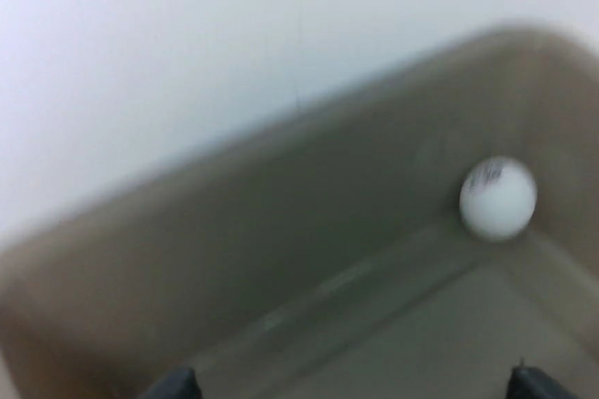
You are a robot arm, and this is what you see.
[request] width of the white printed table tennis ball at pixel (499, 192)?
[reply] Maybe 40 millimeters.
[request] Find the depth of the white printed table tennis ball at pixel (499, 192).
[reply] That's 339 millimeters.
